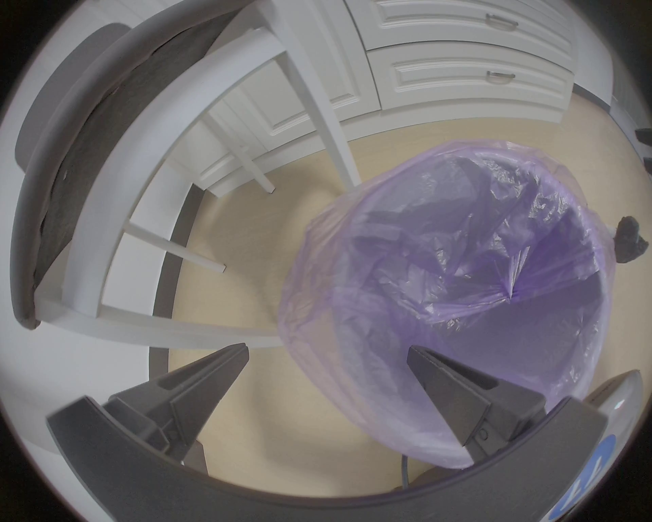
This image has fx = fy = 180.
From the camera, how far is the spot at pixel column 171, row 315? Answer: about 26 in
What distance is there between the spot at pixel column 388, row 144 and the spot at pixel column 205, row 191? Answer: about 40 in
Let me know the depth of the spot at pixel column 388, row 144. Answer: about 18 in
